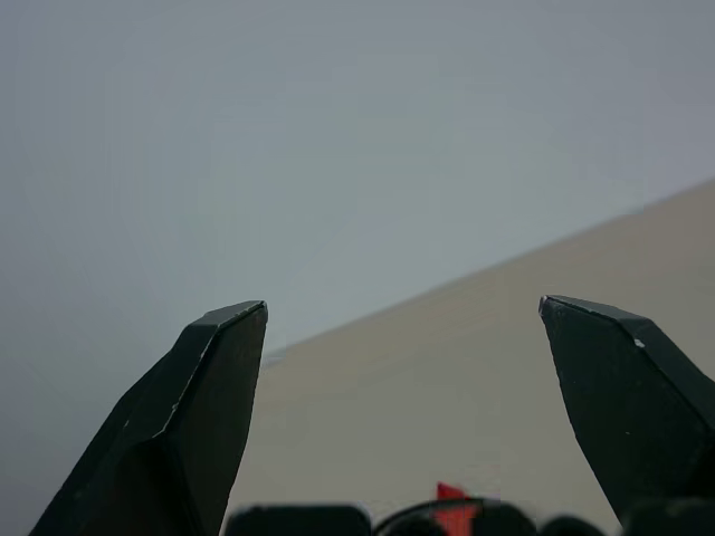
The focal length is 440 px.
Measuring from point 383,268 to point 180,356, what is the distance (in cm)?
67.9

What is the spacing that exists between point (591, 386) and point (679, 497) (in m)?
0.023

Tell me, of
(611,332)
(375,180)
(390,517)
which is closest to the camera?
(611,332)

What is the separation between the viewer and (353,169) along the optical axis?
0.677m

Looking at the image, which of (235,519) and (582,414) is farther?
(582,414)

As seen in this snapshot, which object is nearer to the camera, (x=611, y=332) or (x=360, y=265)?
(x=611, y=332)

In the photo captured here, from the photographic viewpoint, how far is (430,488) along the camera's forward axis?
0.344 metres

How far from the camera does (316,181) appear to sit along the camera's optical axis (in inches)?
27.28

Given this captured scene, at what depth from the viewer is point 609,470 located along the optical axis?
0.077m

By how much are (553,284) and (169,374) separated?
54.7cm

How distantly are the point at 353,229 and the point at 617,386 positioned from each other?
652 millimetres

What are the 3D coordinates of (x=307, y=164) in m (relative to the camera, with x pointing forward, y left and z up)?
(0.681, 0.069, 0.159)

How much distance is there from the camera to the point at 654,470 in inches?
2.61

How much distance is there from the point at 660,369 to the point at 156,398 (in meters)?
0.074

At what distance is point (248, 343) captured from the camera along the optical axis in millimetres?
91

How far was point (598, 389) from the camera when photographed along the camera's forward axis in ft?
0.265

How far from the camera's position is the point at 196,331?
0.246 ft

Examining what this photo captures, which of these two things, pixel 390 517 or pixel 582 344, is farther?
pixel 390 517

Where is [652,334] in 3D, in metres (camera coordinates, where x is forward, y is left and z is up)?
(0.072, -0.049, -0.011)

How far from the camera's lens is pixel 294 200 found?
0.711m

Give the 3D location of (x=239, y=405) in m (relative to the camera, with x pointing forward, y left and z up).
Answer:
(0.084, 0.021, -0.026)

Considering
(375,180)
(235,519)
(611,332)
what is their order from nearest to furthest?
(235,519) → (611,332) → (375,180)
